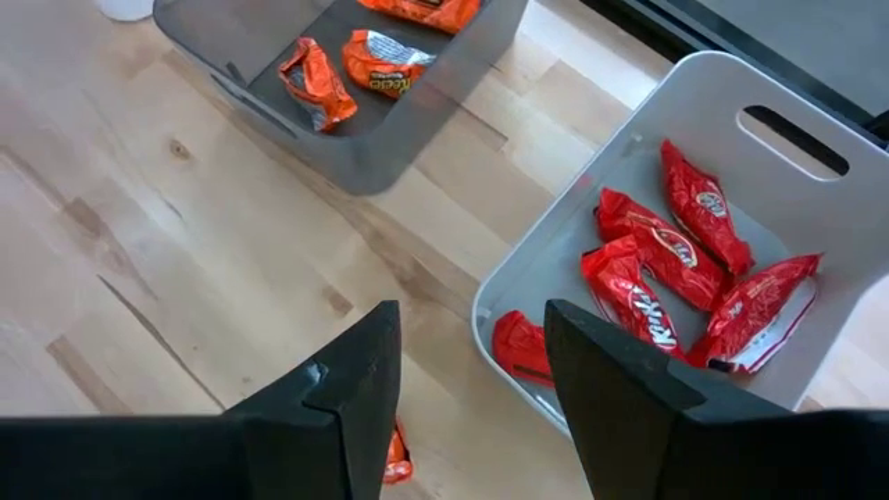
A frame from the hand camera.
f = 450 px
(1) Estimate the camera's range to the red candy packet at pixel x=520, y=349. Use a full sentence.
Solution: The scene depth at the red candy packet at pixel x=520, y=349 is 23.3 centimetres.
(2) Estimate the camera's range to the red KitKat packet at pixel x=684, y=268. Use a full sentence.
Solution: The scene depth at the red KitKat packet at pixel x=684, y=268 is 24.8 centimetres.
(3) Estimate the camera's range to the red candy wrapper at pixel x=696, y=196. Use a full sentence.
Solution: The scene depth at the red candy wrapper at pixel x=696, y=196 is 26.0 centimetres.
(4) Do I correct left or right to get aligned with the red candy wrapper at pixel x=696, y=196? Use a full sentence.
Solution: To bring the tool in line with the red candy wrapper at pixel x=696, y=196, nudge it right.
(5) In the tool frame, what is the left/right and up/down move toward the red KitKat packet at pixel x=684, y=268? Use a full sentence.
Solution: Aligning the claw with the red KitKat packet at pixel x=684, y=268 in the gripper frame takes 12.2 centimetres right and 4.3 centimetres down.
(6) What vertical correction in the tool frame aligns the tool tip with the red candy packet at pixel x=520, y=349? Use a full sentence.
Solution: According to the wrist camera, the red candy packet at pixel x=520, y=349 sits relative to the claw's center line at 7.6 centimetres down.
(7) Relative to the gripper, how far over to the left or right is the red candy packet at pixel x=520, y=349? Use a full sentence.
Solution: The sideways correction needed to align the end effector with the red candy packet at pixel x=520, y=349 is 2.9 centimetres right.
